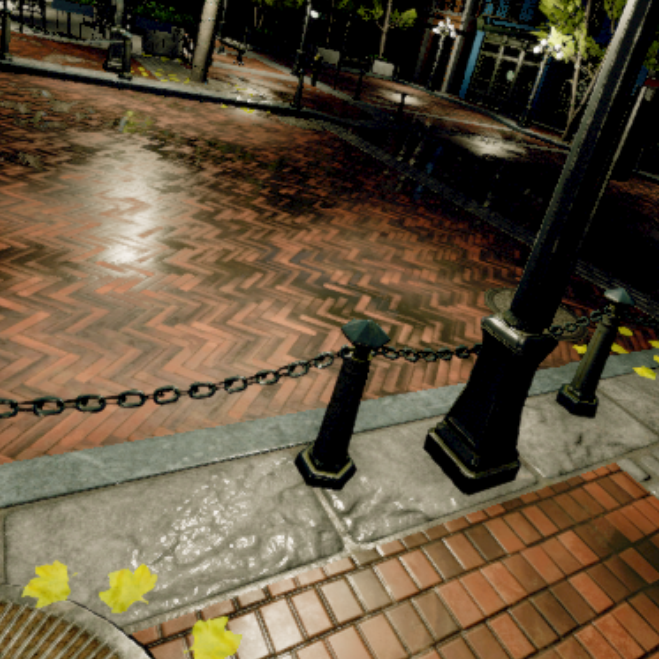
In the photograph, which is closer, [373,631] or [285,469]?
[373,631]

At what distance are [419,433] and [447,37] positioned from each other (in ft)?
109

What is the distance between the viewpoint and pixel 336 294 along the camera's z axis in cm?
494

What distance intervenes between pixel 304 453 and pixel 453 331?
92.1 inches

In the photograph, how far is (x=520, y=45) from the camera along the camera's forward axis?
25.9 m

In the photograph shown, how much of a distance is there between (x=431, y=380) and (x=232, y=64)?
17.1 metres

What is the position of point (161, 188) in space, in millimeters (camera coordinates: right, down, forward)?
(-1860, -1614, 6333)

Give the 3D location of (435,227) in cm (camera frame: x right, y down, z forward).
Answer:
(143, -139, 734)

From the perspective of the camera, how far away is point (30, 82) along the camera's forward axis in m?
9.54

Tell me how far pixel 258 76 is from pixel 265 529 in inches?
653

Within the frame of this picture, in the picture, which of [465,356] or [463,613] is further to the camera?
[465,356]

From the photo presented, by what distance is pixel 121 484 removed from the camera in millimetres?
2564

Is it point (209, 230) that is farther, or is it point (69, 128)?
point (69, 128)

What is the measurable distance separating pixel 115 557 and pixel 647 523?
2594 millimetres

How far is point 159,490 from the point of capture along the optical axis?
2579mm

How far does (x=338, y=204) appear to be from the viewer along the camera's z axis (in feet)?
23.9

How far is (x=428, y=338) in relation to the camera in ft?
15.0

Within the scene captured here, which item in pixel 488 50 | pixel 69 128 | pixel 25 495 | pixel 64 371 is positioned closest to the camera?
pixel 25 495

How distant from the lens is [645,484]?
3.28 metres

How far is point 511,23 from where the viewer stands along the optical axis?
86.3 ft

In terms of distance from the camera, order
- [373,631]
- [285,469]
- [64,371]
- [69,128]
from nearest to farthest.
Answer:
[373,631] < [285,469] < [64,371] < [69,128]

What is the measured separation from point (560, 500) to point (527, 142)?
59.8 feet

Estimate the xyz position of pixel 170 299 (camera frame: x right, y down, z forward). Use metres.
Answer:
(-1.15, -0.25, 4.26)
